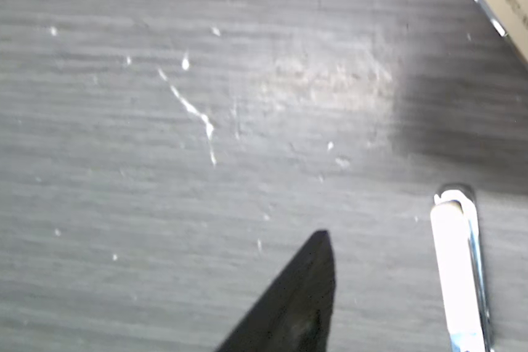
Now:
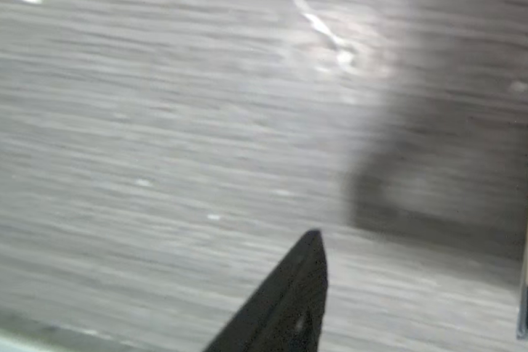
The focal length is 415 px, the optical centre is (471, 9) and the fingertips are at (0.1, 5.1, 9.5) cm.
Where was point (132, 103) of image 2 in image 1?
[49, 169]
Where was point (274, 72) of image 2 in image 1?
[158, 141]
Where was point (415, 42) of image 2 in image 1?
[257, 118]
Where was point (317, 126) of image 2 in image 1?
[192, 180]
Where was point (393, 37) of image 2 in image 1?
[241, 114]
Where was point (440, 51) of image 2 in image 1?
[274, 123]
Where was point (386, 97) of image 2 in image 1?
[239, 158]
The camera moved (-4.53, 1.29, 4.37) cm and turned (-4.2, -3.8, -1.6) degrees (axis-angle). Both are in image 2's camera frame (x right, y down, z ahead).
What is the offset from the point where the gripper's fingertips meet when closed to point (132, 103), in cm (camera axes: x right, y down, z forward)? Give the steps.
Same point in image 1: (49, 169)
Lens distortion: small, but non-square pixels can throw off triangulation
Depth ≈ 10.7 cm
Right of the camera = (x - centre x) * depth / focal length = (132 - 471) * 10.7 / 415 = -8.7 cm
Down from the camera = (y - centre y) * depth / focal length = (103 - 9) * 10.7 / 415 = 2.4 cm
Offset = (right, down, depth) - fingertips = (-8.7, 2.4, 10.7) - (0.1, 5.1, 9.5) = (-8.8, -2.7, 1.2) cm
If I closed now, would that point be between the fingertips? no
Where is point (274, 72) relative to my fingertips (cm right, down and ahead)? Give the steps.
Same point in image 1: (158, 141)
Lens distortion: small
Corrected for the turn = (158, 141) rotated by (4.2, 3.8, 1.6) degrees = (202, 95)
Shift in x = 202 - 274 = -72 px
Pixels from centre = 202 - 471 = -269 px
Depth = (focal length * move right - pixels from centre * move ahead) / shift = (415 * (-4.53) - (-269) * 4.37) / (-72) = (-1879.95 - (-1175.53)) / (-72) = -704.42 / (-72) = 9.8 cm
Right of the camera = (x - centre x) * depth / focal length = (274 - 471) * 9.8 / 415 = -4.7 cm
Down from the camera = (y - centre y) * depth / focal length = (72 - 9) * 9.8 / 415 = 1.5 cm
Offset = (right, down, depth) - fingertips = (-4.7, 1.5, 9.8) - (0.1, 5.1, 9.5) = (-4.8, -3.6, 0.3) cm
If I closed now, would that point be between the fingertips? no
